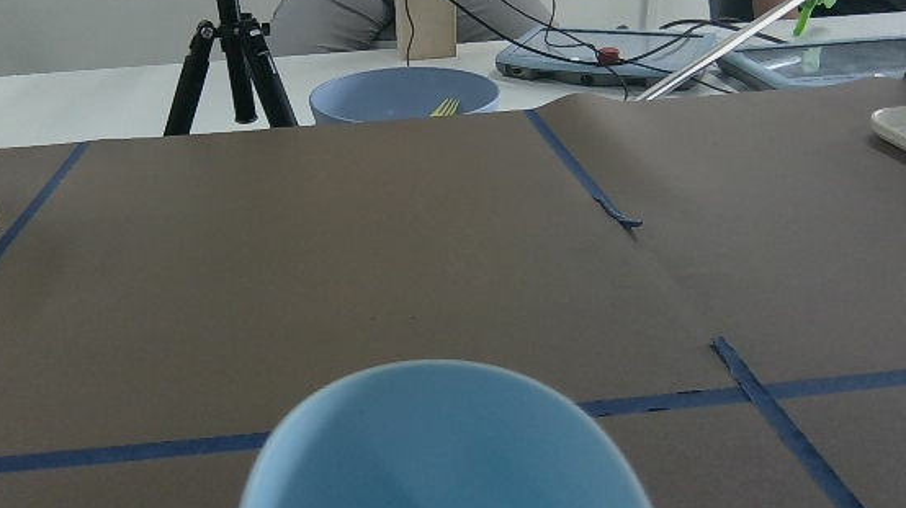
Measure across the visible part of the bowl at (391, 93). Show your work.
Actual span ≈ 19.6 cm
Edges: (309, 101), (495, 84)
Apparent span = √((495 − 309)² + (101 − 84)²) = 187 px
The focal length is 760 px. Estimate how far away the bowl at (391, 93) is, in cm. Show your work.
Depth = focal length × actual span / apparent span = 760 × 19.6 / 187 = 79.7 cm
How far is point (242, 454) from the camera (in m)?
0.317
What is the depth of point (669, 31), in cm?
120.4
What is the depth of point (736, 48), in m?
1.120
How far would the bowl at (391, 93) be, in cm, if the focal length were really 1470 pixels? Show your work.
Depth = focal length × actual span / apparent span = 1470 × 19.6 / 187 = 154.1 cm
